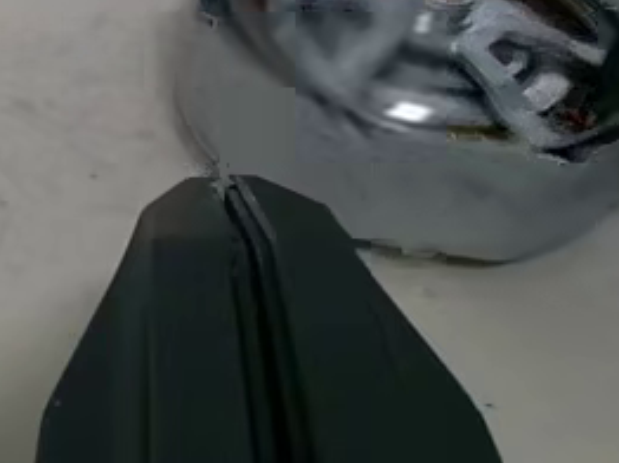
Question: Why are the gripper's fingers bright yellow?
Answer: They aren't yellow; the fingers are dark, nearly black.

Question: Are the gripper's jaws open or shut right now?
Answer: The jaws look shut or nearly so, with only a narrow gap between them.

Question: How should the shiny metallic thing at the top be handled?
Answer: Grip it gently and steadily, since its smooth surface could slip or get scratched.

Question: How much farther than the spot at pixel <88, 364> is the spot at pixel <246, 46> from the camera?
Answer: 3.6in

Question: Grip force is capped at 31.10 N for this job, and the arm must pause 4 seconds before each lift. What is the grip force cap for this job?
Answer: 31.10 N

